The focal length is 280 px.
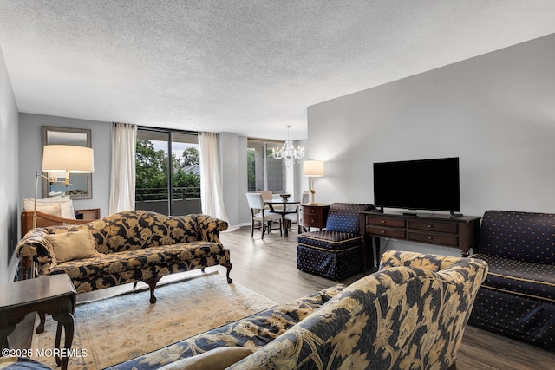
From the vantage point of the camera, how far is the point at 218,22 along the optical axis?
2389mm

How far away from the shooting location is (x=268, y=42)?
2.75m

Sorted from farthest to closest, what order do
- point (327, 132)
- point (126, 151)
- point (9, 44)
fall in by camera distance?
point (126, 151), point (327, 132), point (9, 44)

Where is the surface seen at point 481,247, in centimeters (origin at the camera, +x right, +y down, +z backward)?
(211, 64, -291)

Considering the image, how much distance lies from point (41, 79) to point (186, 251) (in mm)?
2918

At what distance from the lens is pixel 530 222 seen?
271cm

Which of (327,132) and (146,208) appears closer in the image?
(327,132)

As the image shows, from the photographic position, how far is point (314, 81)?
12.7 feet

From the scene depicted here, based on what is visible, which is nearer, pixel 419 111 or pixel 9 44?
pixel 9 44

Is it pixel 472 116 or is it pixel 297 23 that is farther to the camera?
pixel 472 116

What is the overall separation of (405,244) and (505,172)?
4.72 feet

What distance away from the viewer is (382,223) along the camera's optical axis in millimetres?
3574

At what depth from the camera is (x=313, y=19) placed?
237 cm

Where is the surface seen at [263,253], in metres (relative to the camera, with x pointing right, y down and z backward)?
(-0.25, 1.19, -4.91)

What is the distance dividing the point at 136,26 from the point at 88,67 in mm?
1244

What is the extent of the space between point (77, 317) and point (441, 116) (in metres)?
4.50

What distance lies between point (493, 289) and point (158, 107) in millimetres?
5254

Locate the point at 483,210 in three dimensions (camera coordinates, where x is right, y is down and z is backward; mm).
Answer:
(2303, 281, -3154)

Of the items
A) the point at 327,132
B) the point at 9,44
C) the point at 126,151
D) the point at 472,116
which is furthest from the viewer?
the point at 126,151

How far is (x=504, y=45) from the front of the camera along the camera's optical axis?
291 centimetres

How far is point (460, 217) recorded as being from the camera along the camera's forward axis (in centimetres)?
309

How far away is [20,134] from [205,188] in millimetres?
3742

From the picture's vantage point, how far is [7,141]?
11.0ft
